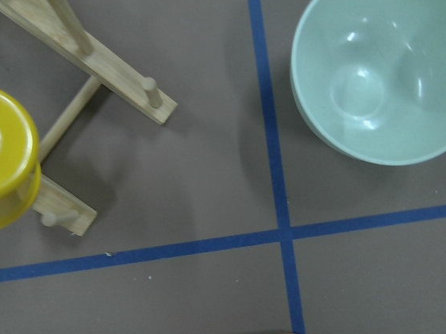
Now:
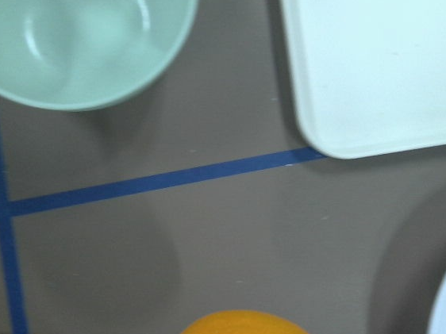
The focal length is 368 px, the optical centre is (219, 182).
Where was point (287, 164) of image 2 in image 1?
out of view
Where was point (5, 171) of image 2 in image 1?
[287, 201]
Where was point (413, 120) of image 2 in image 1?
out of view
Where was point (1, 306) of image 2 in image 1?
[284, 312]
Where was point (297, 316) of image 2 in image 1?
out of view
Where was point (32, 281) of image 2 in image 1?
[308, 292]
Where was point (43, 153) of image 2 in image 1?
[317, 187]
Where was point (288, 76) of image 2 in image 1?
out of view
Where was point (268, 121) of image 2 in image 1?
out of view
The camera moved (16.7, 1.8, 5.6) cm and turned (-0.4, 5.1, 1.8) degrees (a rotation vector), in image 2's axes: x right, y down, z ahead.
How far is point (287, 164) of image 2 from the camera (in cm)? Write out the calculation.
Same point in image 1: out of view, so can't triangulate
Depth ≈ 25.8 cm
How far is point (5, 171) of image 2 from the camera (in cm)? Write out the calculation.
Same point in image 1: (287, 201)
Lens distortion: small
With the camera's turn undone = (287, 201) rotated by (0.4, -5.1, -1.8) degrees = (254, 197)
Disparity in x = 254 - 5 = 249 px
Pixels from centre = 254 - 219 = 35 px
Depth = (focal length · move right - pixels from centre · move ahead) / disparity = (368 · 16.7 - 35 · 5.6) / 249 = (6145.6 - 196) / 249 = 5949.6 / 249 = 23.9 cm
